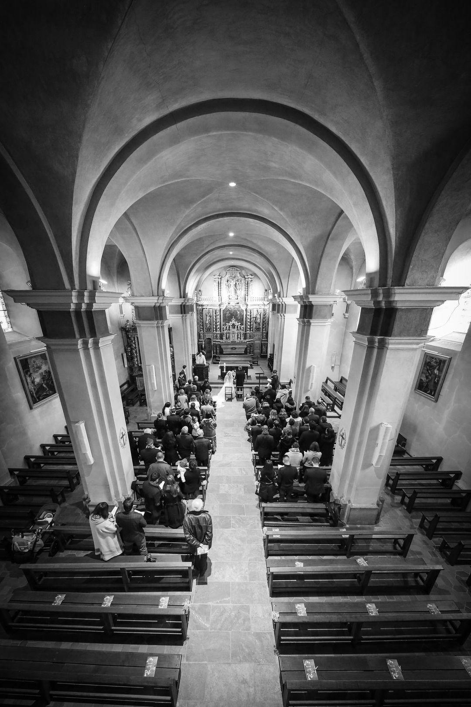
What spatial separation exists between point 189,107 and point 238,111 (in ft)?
2.42

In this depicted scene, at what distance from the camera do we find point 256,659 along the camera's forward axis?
3121mm

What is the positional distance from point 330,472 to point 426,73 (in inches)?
261

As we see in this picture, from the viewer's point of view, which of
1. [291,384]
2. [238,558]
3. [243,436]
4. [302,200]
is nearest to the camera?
[238,558]

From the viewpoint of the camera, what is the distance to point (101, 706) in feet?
9.12

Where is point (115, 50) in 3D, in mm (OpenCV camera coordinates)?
(-1158, -2920, 2451)

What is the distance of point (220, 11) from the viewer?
2.39m

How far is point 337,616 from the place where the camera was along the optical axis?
9.78 feet

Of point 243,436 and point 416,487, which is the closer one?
point 416,487

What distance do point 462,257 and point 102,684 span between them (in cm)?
985

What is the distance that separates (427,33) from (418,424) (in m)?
7.80

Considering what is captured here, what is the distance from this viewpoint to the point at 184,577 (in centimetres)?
391

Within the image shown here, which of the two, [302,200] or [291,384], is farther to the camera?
[291,384]

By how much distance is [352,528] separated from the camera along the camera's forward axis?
4.85 metres

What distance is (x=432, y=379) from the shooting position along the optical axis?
22.7 feet

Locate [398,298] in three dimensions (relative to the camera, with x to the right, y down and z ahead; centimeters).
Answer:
(240, -81, 374)

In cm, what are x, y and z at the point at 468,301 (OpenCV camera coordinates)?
(573, -128, 626)

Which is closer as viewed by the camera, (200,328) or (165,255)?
(165,255)

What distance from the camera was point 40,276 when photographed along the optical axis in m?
3.78

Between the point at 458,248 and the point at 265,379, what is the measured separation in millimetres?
10876

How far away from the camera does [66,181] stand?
10.9 feet

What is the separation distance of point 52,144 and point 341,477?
6745mm

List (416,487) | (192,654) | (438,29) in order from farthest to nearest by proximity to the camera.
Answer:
(416,487) → (192,654) → (438,29)
